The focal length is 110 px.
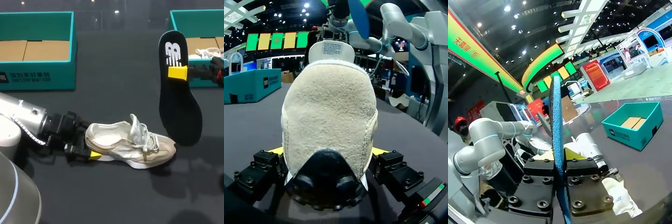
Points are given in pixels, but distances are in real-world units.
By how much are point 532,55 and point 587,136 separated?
875.4 cm

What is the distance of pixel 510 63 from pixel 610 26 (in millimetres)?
9074

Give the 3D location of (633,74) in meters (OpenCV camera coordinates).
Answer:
(4.672, -2.370, 5.420)

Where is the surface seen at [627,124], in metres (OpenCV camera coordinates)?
(0.540, 0.105, 0.738)

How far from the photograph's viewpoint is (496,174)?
1033 millimetres

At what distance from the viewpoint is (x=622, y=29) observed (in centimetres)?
665.9

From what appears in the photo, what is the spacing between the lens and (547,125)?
338.7 cm

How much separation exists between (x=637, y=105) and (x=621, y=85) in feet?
17.973

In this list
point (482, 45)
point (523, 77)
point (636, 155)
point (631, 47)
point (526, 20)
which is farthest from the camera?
point (523, 77)

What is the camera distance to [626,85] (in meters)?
4.771

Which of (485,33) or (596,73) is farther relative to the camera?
(596,73)

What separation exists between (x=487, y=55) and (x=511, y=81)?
115.15 inches

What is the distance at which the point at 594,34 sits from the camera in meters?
7.059

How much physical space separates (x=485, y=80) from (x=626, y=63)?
34.118 feet

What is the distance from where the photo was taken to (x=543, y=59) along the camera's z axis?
7.085 metres

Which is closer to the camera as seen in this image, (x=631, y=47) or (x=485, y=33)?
(x=485, y=33)

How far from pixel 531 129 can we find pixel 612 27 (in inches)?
429.64

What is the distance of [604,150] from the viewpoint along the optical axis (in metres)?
0.660

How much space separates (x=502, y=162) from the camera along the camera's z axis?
175.0 cm

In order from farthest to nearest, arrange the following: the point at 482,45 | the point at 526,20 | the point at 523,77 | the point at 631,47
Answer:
the point at 523,77 > the point at 631,47 > the point at 526,20 > the point at 482,45

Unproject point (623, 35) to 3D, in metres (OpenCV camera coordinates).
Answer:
(6.133, -7.301, 7.077)

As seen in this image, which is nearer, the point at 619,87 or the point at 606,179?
the point at 606,179

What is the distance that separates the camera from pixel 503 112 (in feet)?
17.580
